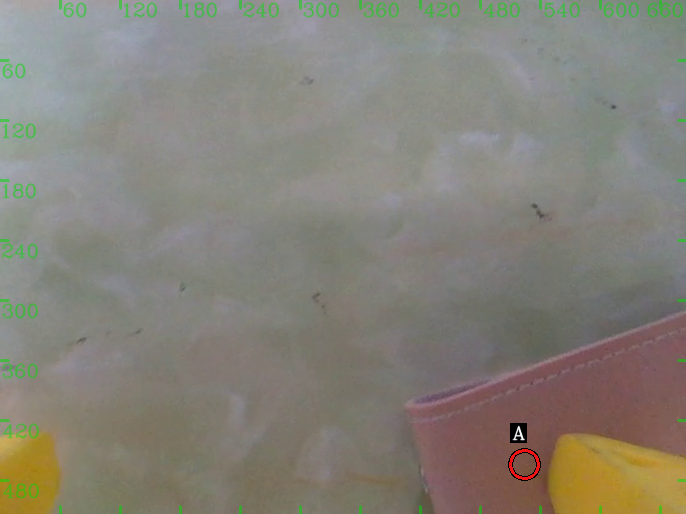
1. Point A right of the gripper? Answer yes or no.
yes
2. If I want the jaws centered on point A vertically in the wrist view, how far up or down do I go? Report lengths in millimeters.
8 millimetres down
